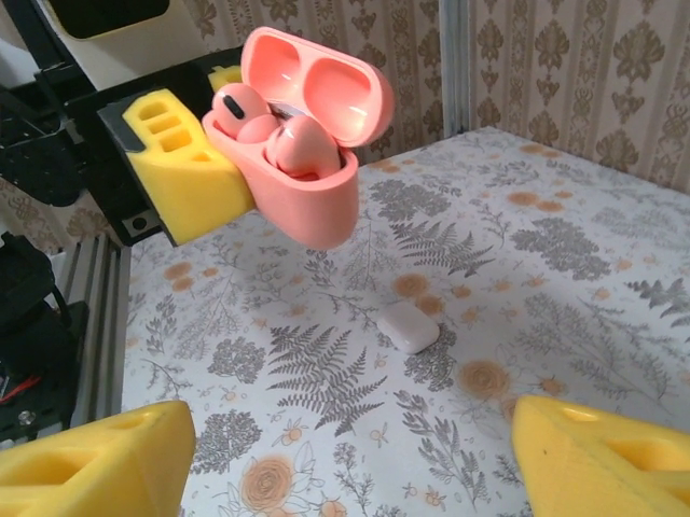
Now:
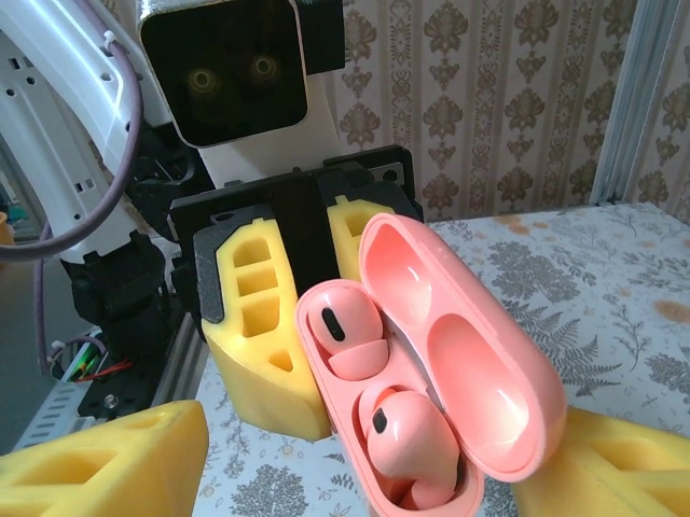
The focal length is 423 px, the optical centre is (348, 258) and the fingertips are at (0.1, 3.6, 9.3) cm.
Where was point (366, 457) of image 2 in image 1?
[276, 168]
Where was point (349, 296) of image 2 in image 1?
[242, 88]
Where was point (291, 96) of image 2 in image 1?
out of view
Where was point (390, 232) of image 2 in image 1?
[266, 39]
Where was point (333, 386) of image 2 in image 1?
[244, 148]
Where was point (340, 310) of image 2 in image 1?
[236, 96]
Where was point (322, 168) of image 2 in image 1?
[195, 59]
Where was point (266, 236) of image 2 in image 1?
[162, 99]
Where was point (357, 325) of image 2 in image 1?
[252, 106]
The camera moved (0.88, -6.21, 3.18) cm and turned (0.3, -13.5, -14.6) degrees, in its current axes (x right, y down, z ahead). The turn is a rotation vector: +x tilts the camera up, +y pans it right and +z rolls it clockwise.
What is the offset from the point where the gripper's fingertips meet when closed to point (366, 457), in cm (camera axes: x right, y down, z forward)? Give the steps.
Match in image 1: (276, 168)
Lens distortion: small
With the camera's turn undone = (276, 168) rotated by (-0.3, 13.5, 14.6) degrees = (400, 168)
Parallax in y = 168 − 457 = -289 px
Pixels from centre = 168 − 258 = -90 px
Depth = (focal length × move down − pixels from centre × move ahead) ÷ parallax = (423 × (-6.21) − (-90) × 3.18) ÷ (-289) = (-2626.83 − (-286.2)) ÷ (-289) = -2340.63 ÷ (-289) = 8.1 cm
Right of the camera = (x − centre x) × depth ÷ focal length = (366 − 348) × 8.1 ÷ 423 = 0.3 cm
Down from the camera = (y − centre y) × depth ÷ focal length = (457 − 258) × 8.1 ÷ 423 = 3.8 cm
From the fingertips = (right, down, depth) − fingertips = (0.3, 3.8, 8.1) − (0.1, 3.6, 9.3) = (0.2, 0.2, -1.2) cm
Between the fingers? yes
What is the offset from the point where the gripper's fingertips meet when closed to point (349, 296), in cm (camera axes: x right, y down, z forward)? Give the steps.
Match in image 1: (242, 88)
Lens distortion: small
With the camera's turn undone = (242, 88) rotated by (-0.3, 13.5, 14.6) degrees = (387, 85)
Parallax in y = 85 − 296 = -211 px
Pixels from centre = 85 − 258 = -173 px
Depth = (focal length × move down − pixels from centre × move ahead) ÷ parallax = (423 × (-6.21) − (-173) × 3.18) ÷ (-211) = (-2626.83 − (-550.14)) ÷ (-211) = -2076.69 ÷ (-211) = 9.8 cm
Right of the camera = (x − centre x) × depth ÷ focal length = (349 − 348) × 9.8 ÷ 423 = 0.0 cm
Down from the camera = (y − centre y) × depth ÷ focal length = (296 − 258) × 9.8 ÷ 423 = 0.9 cm
From the fingertips = (right, down, depth) − fingertips = (0.0, 0.9, 9.8) − (0.1, 3.6, 9.3) = (-0.1, -2.7, 0.5) cm
Between the fingers? no
